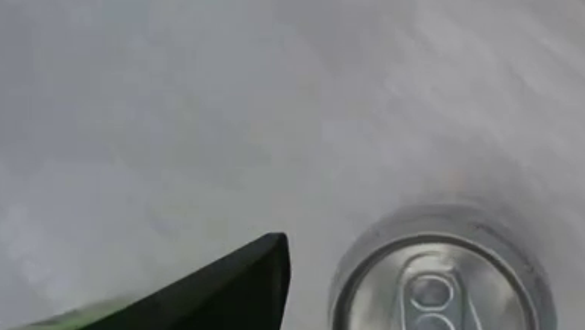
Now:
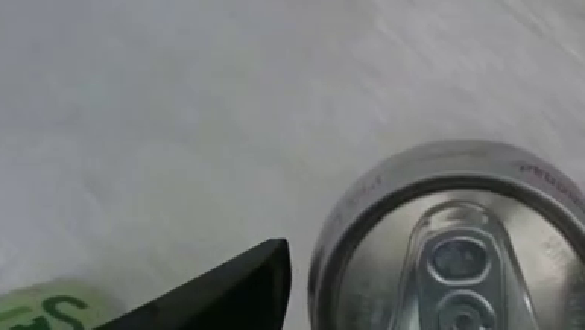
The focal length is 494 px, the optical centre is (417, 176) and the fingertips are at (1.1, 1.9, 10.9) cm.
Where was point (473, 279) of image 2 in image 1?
[439, 306]
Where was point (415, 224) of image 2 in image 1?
[401, 266]
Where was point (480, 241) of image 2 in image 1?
[445, 280]
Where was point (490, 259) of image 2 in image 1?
[452, 293]
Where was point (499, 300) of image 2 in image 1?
[458, 322]
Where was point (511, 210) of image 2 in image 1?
[468, 259]
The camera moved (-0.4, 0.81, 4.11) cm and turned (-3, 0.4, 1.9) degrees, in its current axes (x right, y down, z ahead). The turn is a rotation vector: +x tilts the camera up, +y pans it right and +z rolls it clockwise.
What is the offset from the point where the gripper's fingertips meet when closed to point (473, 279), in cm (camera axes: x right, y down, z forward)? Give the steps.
In image 1: (439, 306)
Lens distortion: small
With the camera's turn undone = (439, 306) rotated by (3, -0.4, -1.9) degrees = (439, 278)
Parallax in x = 439 - 473 = -34 px
Pixels from centre = 439 - 417 = 22 px
Depth = (focal length * move right - pixels from centre * move ahead) / parallax = (494 * (-0.4) - 22 * 4.11) / (-34) = (-197.6 - 90.42) / (-34) = -288.02 / (-34) = 8.5 cm
Right of the camera = (x - centre x) * depth / focal length = (473 - 417) * 8.5 / 494 = 1.0 cm
Down from the camera = (y - centre y) * depth / focal length = (279 - 176) * 8.5 / 494 = 1.8 cm
From the fingertips = (right, down, depth) - fingertips = (1.0, 1.8, 8.5) - (1.1, 1.9, 10.9) = (-0.1, -0.1, -2.4) cm
If I closed now, would that point be between the fingertips? yes
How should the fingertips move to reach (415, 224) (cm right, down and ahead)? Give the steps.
In image 1: (401, 266)
Lens distortion: small
With the camera's turn undone = (401, 266) rotated by (3, -0.4, -1.9) degrees = (400, 240)
Parallax in y = 240 - 224 = 16 px
Pixels from centre = 240 - 176 = 64 px
Depth = (focal length * move down - pixels from centre * move ahead) / parallax = (494 * 0.81 - 64 * 4.11) / 16 = (400.14 - 263.04) / 16 = 137.1 / 16 = 8.6 cm
Right of the camera = (x - centre x) * depth / focal length = (415 - 417) * 8.6 / 494 = 0.0 cm
Down from the camera = (y - centre y) * depth / focal length = (224 - 176) * 8.6 / 494 = 0.8 cm
From the fingertips = (right, down, depth) - fingertips = (0.0, 0.8, 8.6) - (1.1, 1.9, 10.9) = (-1.1, -1.1, -2.3) cm
If I closed now, would that point be between the fingertips? maybe
